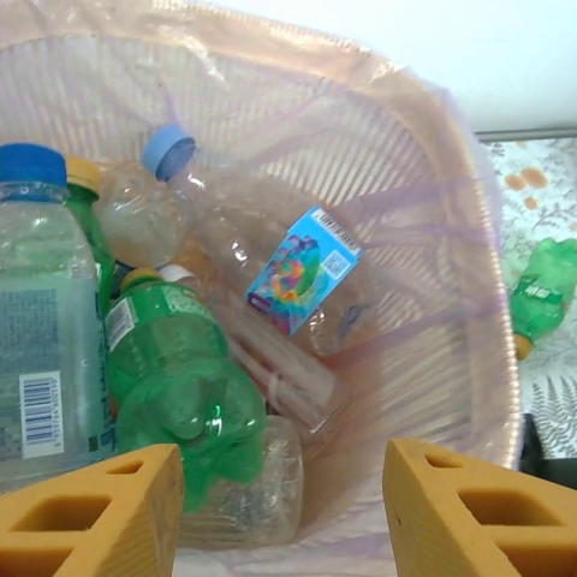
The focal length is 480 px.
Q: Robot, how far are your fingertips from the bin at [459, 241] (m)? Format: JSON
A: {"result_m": 0.156}
